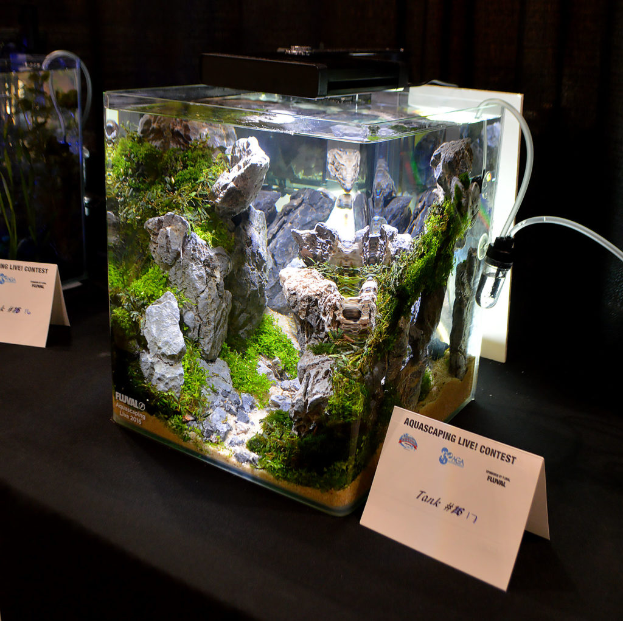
The true width of the rimless glass tank seen at (294,273) is 0.35 metres.
From the lens, the aquarium hose seen at (528,159) is about 0.91 metres away.
The actual distance between the white tented sign card seen at (456,495) and the rimless glass tank seen at (294,273) is close to 0.23 metres.
